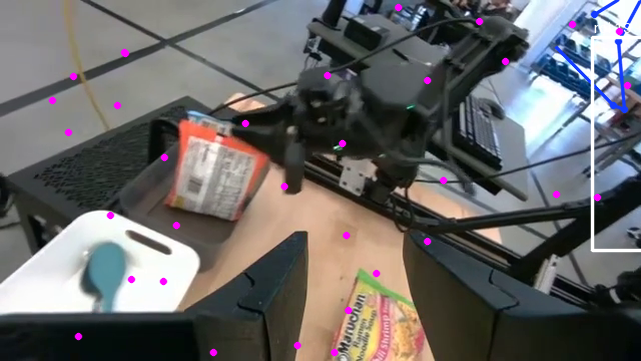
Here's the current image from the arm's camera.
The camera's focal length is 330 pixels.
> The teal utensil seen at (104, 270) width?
42 mm
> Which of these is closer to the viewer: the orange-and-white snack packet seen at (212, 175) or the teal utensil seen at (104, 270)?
the teal utensil
